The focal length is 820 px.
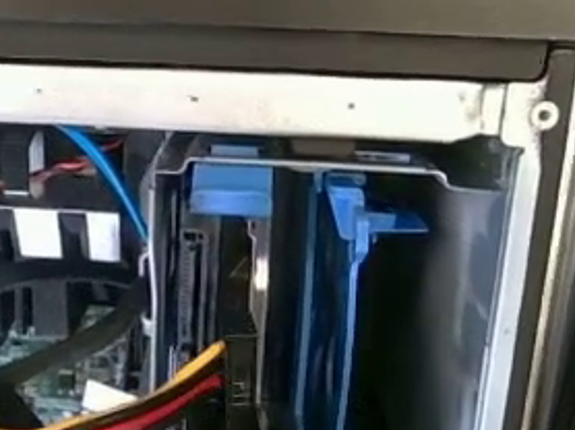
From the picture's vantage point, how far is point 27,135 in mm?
209

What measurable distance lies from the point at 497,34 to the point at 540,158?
0.079ft

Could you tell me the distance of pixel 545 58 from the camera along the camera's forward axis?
0.148 m

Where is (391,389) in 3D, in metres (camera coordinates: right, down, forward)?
(0.030, 0.052, 0.248)

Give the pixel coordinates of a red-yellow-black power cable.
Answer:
[108,422]

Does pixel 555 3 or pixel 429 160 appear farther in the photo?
pixel 429 160

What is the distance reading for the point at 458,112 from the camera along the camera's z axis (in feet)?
0.488

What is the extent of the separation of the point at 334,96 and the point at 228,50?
2.0 cm

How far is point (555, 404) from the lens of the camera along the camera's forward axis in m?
0.351

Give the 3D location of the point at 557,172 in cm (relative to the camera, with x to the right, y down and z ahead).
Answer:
(4.8, -0.8, 15.4)

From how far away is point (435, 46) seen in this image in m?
0.146

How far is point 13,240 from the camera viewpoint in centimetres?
22.8

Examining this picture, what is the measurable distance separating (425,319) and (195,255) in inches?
3.03

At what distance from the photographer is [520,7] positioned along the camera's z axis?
14.3cm

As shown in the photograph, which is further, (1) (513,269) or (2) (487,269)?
(2) (487,269)

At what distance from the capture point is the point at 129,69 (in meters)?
0.144

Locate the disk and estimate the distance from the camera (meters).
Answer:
(226, 321), 0.177 meters

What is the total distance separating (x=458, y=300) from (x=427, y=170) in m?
0.049

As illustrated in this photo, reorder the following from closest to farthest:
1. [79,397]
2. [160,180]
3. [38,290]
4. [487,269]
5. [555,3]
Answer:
[555,3]
[160,180]
[487,269]
[38,290]
[79,397]

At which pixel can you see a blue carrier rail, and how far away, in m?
(222, 193), 0.160 m
